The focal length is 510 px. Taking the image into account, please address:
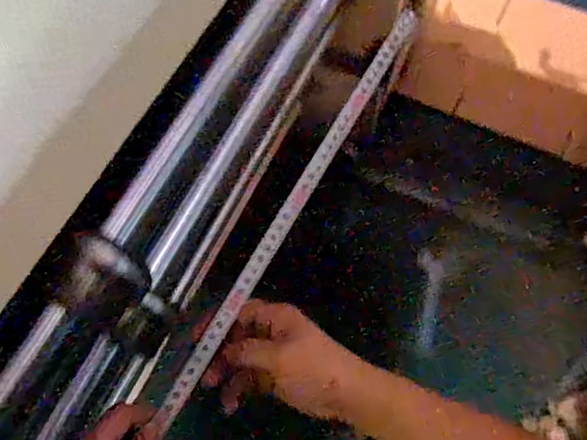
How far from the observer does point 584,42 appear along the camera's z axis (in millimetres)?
1703

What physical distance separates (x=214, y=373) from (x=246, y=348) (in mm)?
30

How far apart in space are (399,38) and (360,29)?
49.1 centimetres

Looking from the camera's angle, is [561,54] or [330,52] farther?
[561,54]

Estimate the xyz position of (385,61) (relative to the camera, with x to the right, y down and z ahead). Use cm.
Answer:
(8.0, -13.8, 44.4)

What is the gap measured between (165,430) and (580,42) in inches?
73.08

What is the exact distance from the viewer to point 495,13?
175.9cm

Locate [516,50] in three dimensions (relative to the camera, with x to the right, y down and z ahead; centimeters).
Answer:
(77.6, -58.9, 178.7)

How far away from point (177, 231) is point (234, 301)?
0.814ft

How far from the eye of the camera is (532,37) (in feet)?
5.742

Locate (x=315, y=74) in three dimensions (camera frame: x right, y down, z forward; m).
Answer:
(0.038, -0.253, 0.887)

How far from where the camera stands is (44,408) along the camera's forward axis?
0.443 meters

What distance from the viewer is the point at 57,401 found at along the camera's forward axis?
1.477 feet

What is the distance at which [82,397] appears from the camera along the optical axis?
1.513 ft

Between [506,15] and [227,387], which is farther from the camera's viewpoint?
[506,15]

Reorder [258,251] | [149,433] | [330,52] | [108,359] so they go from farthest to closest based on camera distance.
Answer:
[330,52], [108,359], [258,251], [149,433]

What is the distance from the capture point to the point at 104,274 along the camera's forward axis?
456 mm

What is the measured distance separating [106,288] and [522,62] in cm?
175.5

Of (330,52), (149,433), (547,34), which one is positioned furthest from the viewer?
(547,34)

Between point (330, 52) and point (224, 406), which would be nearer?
point (224, 406)

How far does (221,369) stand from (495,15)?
176.3 centimetres

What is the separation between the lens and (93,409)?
461mm

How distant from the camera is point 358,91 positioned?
43.6cm
